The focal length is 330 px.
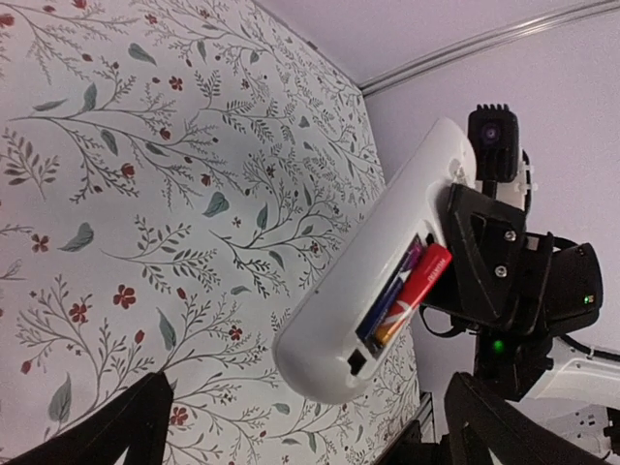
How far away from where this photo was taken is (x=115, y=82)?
0.223 metres

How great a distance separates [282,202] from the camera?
372mm

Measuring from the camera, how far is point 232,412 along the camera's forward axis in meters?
0.242

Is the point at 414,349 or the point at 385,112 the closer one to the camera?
the point at 414,349

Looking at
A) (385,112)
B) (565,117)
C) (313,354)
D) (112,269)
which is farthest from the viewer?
(385,112)

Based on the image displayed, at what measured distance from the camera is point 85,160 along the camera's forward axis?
0.637 feet

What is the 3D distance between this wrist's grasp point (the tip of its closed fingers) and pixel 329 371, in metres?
0.011

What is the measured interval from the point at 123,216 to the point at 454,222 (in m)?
0.210

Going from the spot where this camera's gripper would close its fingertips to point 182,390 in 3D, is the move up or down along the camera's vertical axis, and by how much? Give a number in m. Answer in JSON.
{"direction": "down", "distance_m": 0.068}

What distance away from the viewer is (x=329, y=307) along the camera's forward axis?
9.8cm

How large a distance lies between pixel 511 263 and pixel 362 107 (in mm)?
616

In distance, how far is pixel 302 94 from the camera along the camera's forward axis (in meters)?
0.479

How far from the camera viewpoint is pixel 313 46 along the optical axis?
1.958ft

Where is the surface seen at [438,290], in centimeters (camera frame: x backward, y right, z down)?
(-17.7, 7.5, 3.6)

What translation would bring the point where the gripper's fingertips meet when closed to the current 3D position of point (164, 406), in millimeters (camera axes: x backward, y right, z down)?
(4, -46, 5)

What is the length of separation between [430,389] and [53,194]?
0.746 meters

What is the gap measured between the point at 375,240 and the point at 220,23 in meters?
0.381

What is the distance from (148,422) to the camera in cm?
7.8

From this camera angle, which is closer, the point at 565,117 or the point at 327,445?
the point at 327,445

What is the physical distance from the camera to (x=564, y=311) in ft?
0.643

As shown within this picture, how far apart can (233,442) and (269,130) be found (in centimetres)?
33.5

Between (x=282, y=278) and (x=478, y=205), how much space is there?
0.239 metres

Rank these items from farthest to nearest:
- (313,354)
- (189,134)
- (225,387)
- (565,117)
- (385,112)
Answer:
(385,112)
(565,117)
(189,134)
(225,387)
(313,354)

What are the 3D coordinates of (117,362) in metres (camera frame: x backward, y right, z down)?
(-0.181, -0.125, 0.089)

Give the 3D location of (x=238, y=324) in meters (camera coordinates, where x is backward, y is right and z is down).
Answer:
(-0.277, -0.060, 0.084)

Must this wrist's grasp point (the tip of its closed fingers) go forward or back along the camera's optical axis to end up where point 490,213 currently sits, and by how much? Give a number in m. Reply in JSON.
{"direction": "forward", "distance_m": 0.051}

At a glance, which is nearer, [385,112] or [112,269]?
[112,269]
